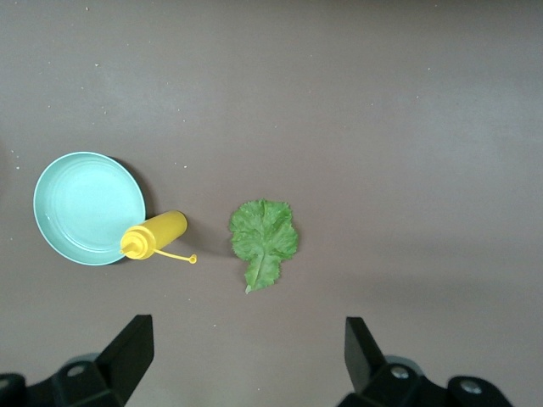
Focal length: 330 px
From the camera's view, which way should the green lettuce leaf seen at (x=265, y=236) be slid if it is meant to get closer to the yellow squeeze bottle seen at (x=144, y=241) sideways: left or right?

left

Measuring sideways from the yellow squeeze bottle seen at (x=144, y=241), which edge of the frame, right or left, could a ruler reach in the shortest distance?

left

